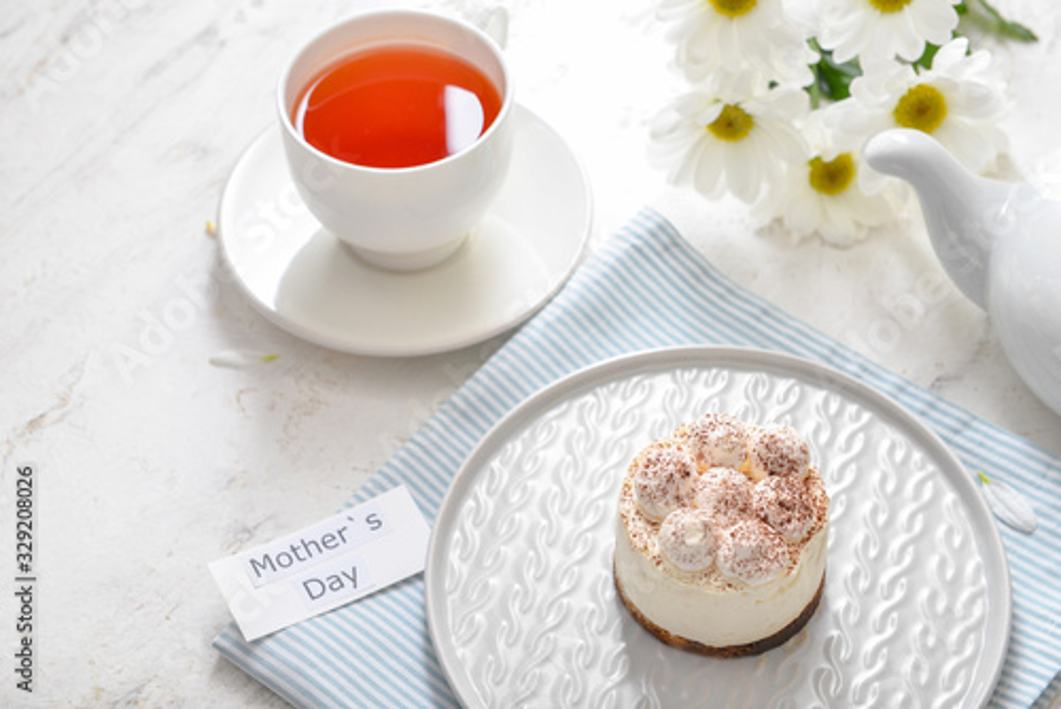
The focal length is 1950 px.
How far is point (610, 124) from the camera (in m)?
0.884
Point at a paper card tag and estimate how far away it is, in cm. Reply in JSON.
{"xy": [325, 563], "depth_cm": 72.8}
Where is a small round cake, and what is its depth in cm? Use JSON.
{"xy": [722, 535], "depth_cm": 67.4}
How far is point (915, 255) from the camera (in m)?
0.827
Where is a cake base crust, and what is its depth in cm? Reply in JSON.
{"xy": [728, 648], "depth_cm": 69.0}
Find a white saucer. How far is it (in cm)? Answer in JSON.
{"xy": [406, 298], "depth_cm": 79.0}
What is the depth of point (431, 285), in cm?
79.5
